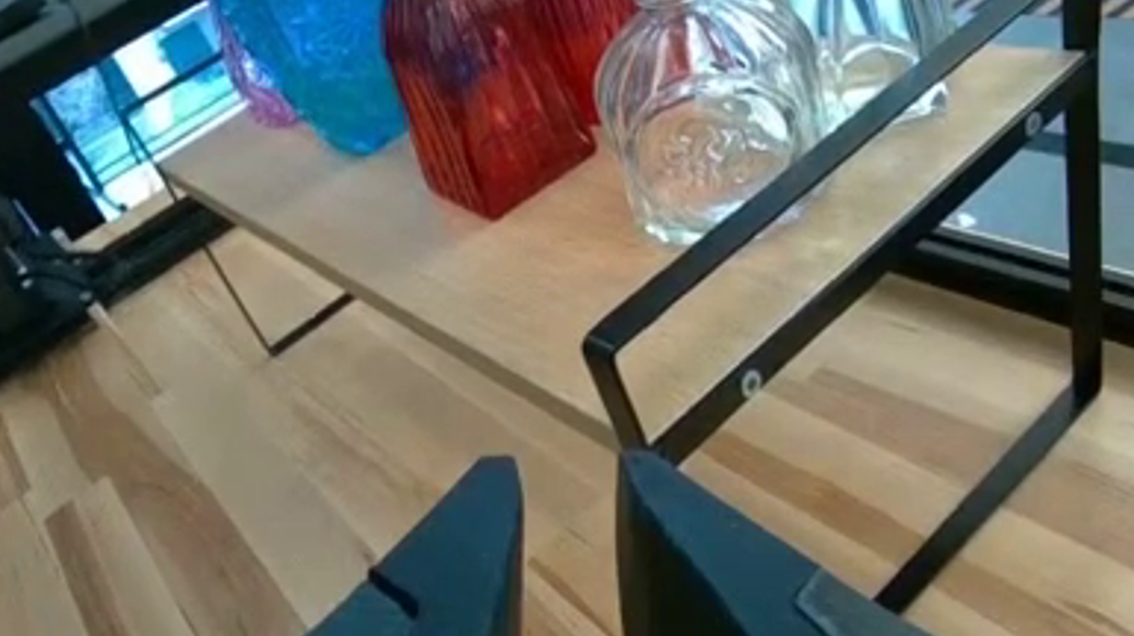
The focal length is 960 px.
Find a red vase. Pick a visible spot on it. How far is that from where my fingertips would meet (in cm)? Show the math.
Where the fingertips would meet: pixel (567, 494), depth: about 10.9 cm
Red vase: pixel (499, 133), depth: about 33.9 cm
Forward = object depth - fingertip depth = 33.9 - 10.9 = 23.0 cm
Right of the fingertips: about -0.2 cm
Down from the fingertips: about -8.9 cm
Straight-line distance = sqrt(forward^2 + right^2 + down^2) = sqrt(23.0^2 + (-0.2)^2 + (-8.9)^2) = 24.7 cm
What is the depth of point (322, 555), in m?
0.463
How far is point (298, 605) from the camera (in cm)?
44.2
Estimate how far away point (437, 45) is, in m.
0.326
